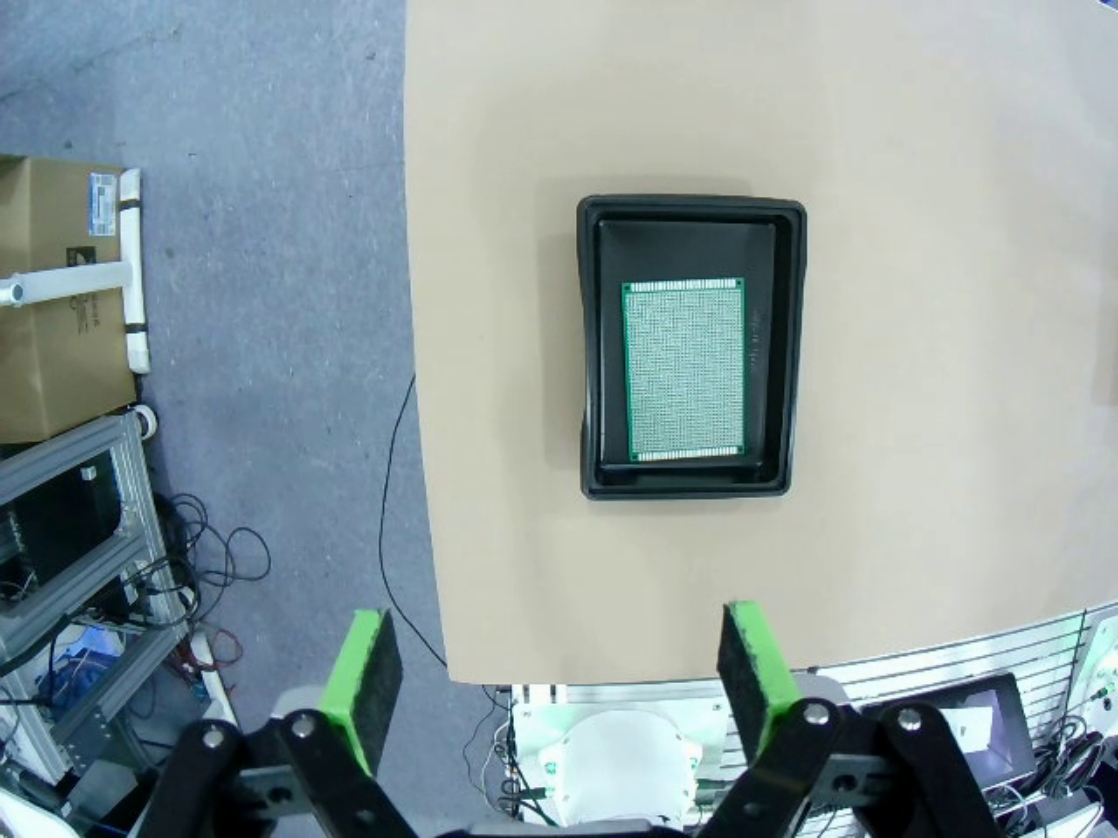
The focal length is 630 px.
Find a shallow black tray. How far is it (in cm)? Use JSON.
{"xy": [634, 236], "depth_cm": 38.1}
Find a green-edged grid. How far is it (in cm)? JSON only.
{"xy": [685, 323], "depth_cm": 39.7}
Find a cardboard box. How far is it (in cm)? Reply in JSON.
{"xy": [63, 365], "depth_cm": 103.2}
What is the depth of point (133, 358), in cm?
125.6
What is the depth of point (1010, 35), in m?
0.329
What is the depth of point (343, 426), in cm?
131.4
